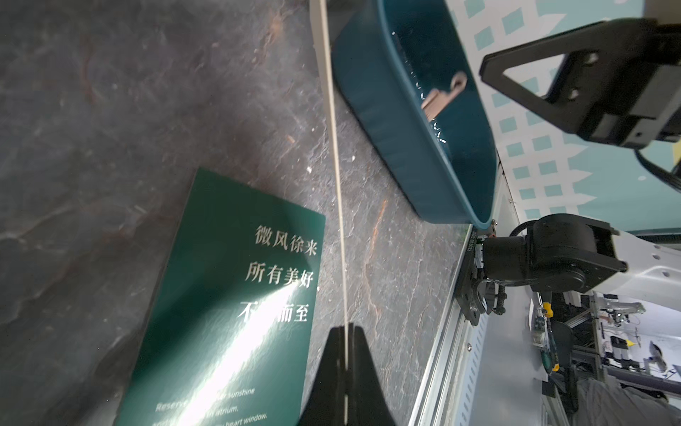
How far from the camera would you say the spot at pixel <460, 158> is? Reply in plain English.
Answer: Close to 345 mm.
Does the spot at pixel <237, 168> lie beyond 100 mm of the camera?
Answer: Yes
the depth at the spot at pixel <268, 237>? Reply in plain English.
Answer: Depth: 152 mm.
Need the closer of the spot at pixel <603, 227> and the spot at pixel <242, 363> to the camera. Reply in plain English.
Answer: The closer one is the spot at pixel <242, 363>.
How much distance separates the camera from the spot at pixel <533, 16>? Reply in plain English.
Answer: It's roughly 426 mm from the lens.
Does the spot at pixel <363, 366> sit beyond the 30 mm mark from the camera?
Answer: Yes
Find the real distance, not the image one, between the spot at pixel <268, 237> and the spot at pixel <460, 158>. Reply in plain English.
Answer: Approximately 303 mm.
